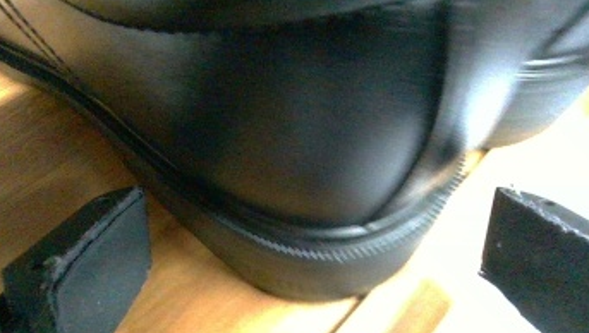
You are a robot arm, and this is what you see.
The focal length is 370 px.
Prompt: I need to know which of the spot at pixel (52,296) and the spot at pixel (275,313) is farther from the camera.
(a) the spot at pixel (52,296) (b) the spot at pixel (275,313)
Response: b

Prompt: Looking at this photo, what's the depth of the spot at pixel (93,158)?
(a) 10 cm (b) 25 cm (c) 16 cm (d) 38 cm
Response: c

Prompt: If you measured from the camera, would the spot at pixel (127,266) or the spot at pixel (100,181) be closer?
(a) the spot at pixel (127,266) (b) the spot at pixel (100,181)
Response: a

